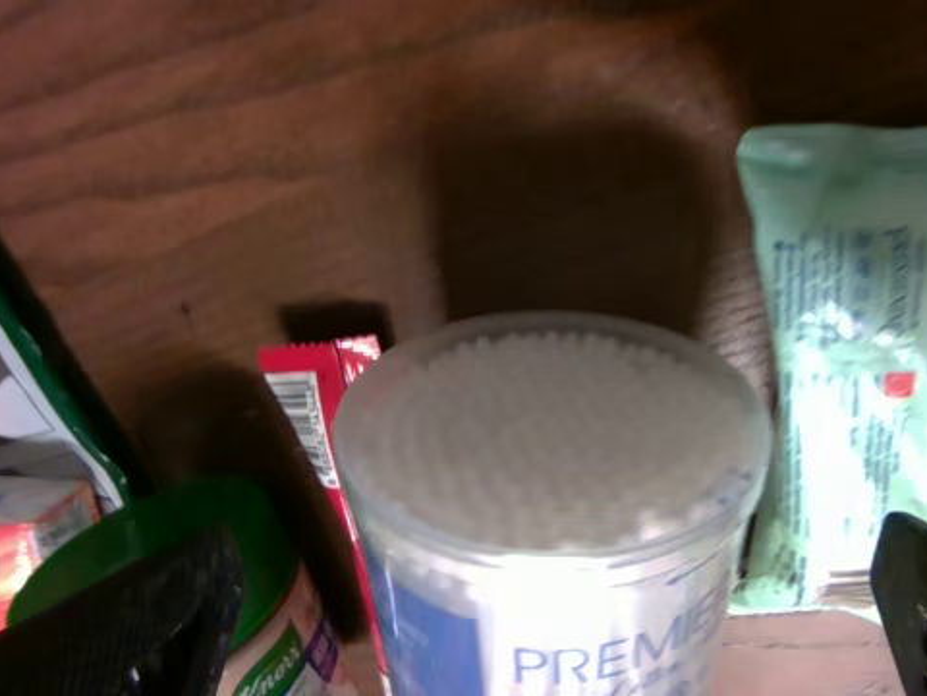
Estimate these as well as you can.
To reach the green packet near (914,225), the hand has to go right.
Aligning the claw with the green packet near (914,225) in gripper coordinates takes 6.3 cm to the right and 4.5 cm up.
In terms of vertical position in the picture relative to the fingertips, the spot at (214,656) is further down.
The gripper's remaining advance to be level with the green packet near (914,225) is 3.5 cm.
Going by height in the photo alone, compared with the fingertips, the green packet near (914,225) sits higher.
